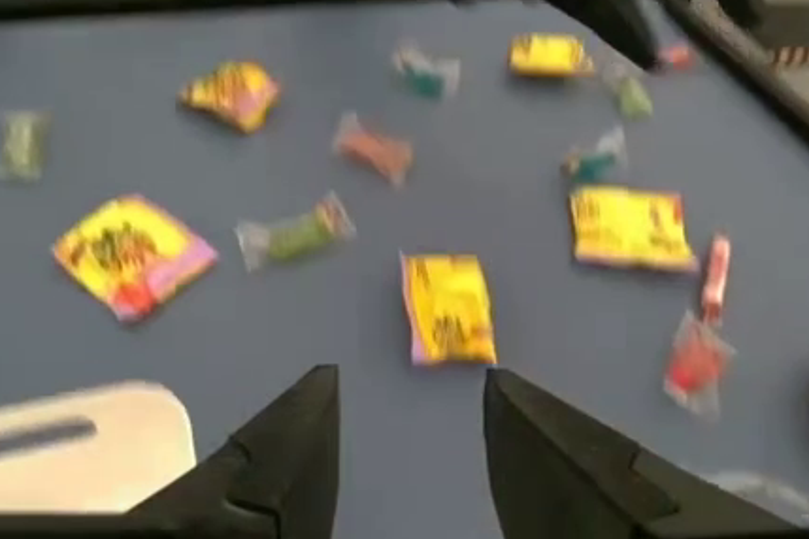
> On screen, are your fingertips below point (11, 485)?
No.
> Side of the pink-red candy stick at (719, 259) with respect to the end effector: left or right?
Hmm, right.
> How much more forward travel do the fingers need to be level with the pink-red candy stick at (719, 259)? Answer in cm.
30.7 centimeters.
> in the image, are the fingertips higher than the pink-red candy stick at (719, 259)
No.
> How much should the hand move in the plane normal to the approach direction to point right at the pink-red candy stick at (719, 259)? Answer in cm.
It's 23.8 centimeters to the right and 7.7 centimeters down.
